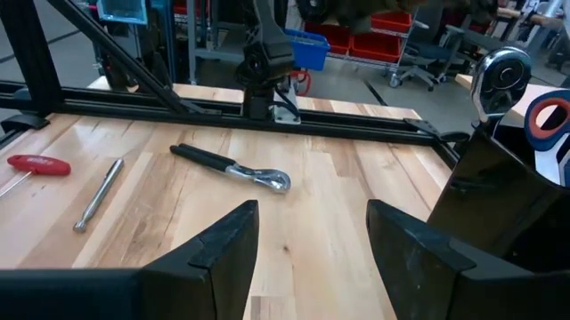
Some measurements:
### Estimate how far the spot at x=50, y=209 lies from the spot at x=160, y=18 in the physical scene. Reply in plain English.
Around 220.0 cm.

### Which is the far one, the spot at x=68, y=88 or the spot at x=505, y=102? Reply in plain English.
That's the spot at x=68, y=88.

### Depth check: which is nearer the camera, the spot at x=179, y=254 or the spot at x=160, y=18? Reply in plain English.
The spot at x=179, y=254, by the look of it.

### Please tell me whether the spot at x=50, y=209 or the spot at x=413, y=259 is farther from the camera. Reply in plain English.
the spot at x=50, y=209

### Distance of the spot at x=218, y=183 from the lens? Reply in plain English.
Around 40.9 cm.

